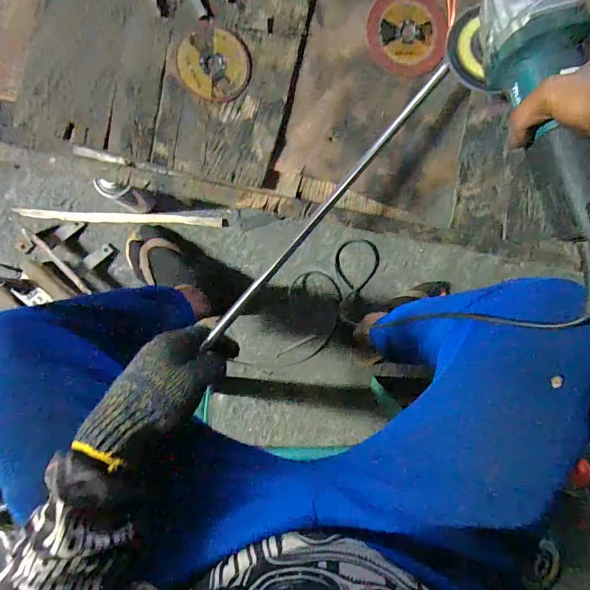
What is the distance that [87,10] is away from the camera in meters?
0.372

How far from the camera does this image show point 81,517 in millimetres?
294

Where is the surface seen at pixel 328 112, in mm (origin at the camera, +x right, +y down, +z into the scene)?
(37, -199, 434)

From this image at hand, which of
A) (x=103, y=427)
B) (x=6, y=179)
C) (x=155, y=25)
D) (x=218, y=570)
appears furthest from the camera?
(x=6, y=179)

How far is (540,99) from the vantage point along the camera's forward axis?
315 mm

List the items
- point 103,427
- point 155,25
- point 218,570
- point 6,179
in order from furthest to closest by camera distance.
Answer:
point 6,179 → point 155,25 → point 218,570 → point 103,427

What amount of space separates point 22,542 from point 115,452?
89mm

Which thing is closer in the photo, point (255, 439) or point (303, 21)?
point (303, 21)

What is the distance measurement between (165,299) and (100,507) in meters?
0.298

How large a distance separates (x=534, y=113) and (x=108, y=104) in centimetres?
38.2

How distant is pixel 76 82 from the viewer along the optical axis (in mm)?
376

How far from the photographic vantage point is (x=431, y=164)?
45.4 centimetres

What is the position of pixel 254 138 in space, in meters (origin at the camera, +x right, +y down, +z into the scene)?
(-0.043, -0.166, 0.422)

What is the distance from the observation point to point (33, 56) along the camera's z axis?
0.366m

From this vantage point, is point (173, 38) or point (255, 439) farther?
point (255, 439)

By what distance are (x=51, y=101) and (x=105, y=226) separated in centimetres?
45.0

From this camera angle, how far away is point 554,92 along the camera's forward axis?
30.7 centimetres

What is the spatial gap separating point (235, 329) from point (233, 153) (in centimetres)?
46.4

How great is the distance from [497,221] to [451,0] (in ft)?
0.793

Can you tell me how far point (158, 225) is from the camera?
2.615ft

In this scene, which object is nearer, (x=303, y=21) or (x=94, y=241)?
(x=303, y=21)

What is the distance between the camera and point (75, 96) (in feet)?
1.239

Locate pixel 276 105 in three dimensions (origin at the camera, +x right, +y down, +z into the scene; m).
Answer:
(-0.019, -0.202, 0.423)
